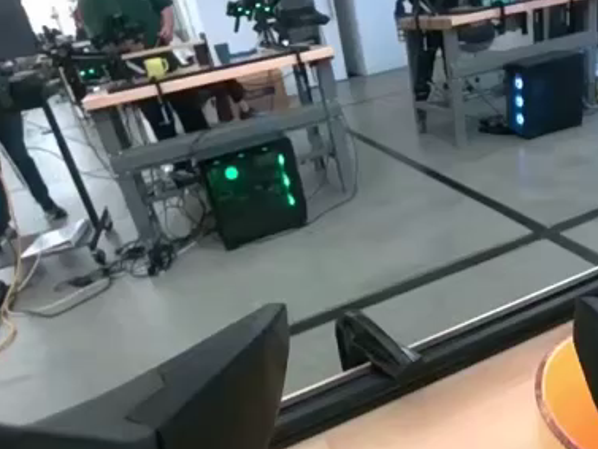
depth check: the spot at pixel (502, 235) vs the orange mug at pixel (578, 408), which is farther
The spot at pixel (502, 235)
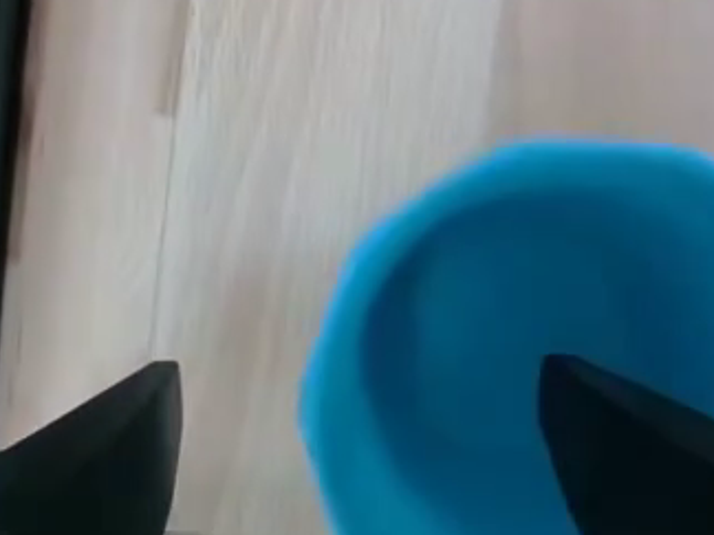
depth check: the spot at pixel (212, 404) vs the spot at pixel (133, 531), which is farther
The spot at pixel (212, 404)
